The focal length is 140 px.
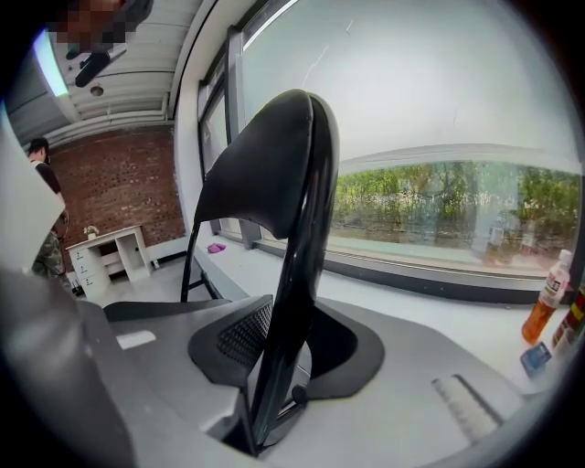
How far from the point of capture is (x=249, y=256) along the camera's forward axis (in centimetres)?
80.6

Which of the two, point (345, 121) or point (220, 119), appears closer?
point (345, 121)

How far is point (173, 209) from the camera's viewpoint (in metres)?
2.00

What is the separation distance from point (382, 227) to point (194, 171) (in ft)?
5.96

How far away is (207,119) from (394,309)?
2155 mm

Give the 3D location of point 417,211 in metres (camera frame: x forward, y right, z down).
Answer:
(0.341, 0.405, -0.064)

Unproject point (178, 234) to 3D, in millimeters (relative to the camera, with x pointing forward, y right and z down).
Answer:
(2098, -1963, 46)

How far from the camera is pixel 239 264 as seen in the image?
706mm

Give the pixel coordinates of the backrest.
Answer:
(273, 173)

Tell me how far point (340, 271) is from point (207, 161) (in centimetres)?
174.3

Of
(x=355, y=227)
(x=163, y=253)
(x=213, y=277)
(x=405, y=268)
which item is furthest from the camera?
(x=163, y=253)

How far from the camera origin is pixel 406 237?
387mm

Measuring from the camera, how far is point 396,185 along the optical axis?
36.5 centimetres

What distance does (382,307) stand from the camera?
0.979ft

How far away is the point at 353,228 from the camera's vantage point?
0.53 meters

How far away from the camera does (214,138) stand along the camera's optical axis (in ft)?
4.27

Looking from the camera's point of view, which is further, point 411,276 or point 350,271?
point 350,271

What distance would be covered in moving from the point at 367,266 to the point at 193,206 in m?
1.72
